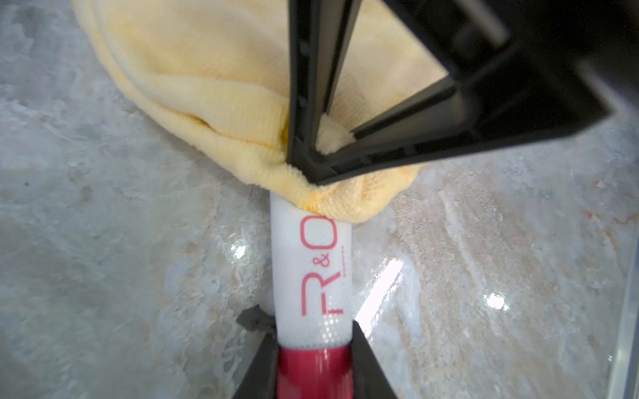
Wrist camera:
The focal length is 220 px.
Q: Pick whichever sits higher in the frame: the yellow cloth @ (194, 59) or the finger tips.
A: The yellow cloth @ (194, 59) is higher in the frame.
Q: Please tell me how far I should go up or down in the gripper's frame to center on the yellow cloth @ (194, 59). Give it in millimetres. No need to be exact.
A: 95 mm up in the tool frame.
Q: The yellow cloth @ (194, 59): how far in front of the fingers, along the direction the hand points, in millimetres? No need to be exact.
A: Something like 46 mm.
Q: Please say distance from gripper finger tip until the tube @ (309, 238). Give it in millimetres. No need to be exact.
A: It measures 40 mm.
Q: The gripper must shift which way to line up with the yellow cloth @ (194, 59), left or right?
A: Left.
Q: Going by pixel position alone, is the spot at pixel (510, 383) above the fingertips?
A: No.
